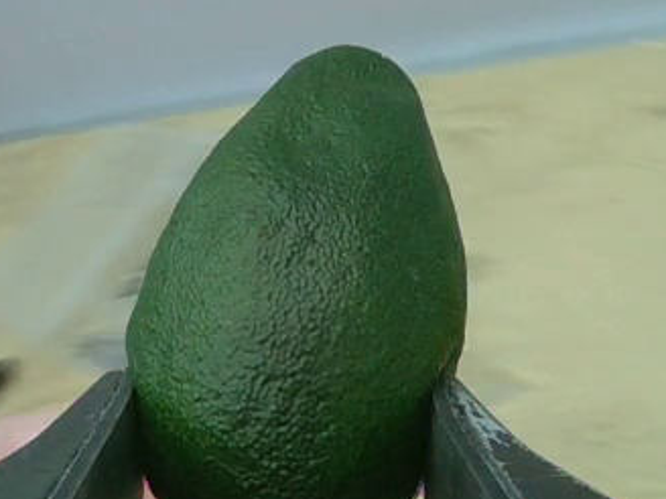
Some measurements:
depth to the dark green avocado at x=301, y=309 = 12.3 cm
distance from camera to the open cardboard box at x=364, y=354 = not in this picture
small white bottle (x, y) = not in the image
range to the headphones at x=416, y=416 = not in this picture
